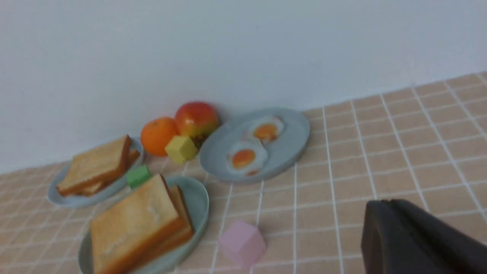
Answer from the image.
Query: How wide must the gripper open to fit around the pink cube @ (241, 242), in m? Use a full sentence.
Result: The pink cube @ (241, 242) is approximately 0.047 m in width.
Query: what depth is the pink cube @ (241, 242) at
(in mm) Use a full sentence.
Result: Relative to the camera, the pink cube @ (241, 242) sits at a depth of 371 mm.
